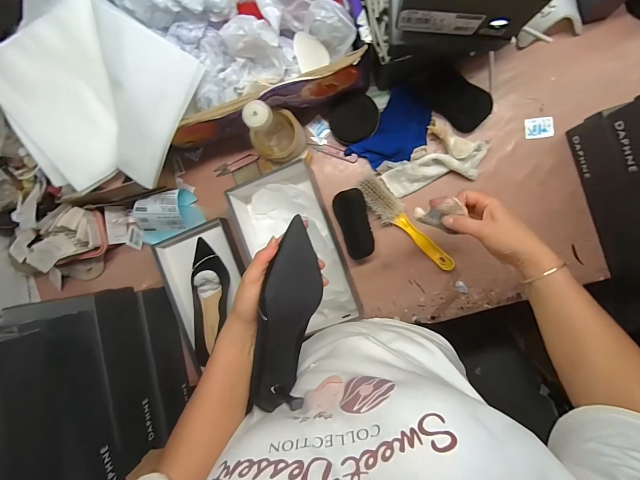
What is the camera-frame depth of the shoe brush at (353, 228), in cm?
58.8
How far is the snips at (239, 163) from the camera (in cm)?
65.4
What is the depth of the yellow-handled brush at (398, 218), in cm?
58.2
